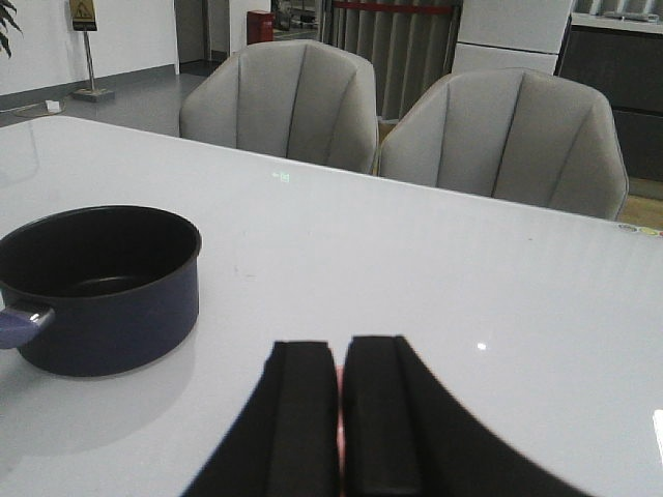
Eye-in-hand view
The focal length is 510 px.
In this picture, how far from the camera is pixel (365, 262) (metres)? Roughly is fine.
approximately 0.62 metres
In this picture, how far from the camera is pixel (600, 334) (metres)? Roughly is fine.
approximately 0.52 metres
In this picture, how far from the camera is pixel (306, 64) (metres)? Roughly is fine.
approximately 1.15 metres
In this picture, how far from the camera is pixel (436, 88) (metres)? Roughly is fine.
approximately 1.04 metres
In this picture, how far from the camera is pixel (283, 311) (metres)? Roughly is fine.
approximately 0.52 metres
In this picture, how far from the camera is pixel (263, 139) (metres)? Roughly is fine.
approximately 1.18 metres
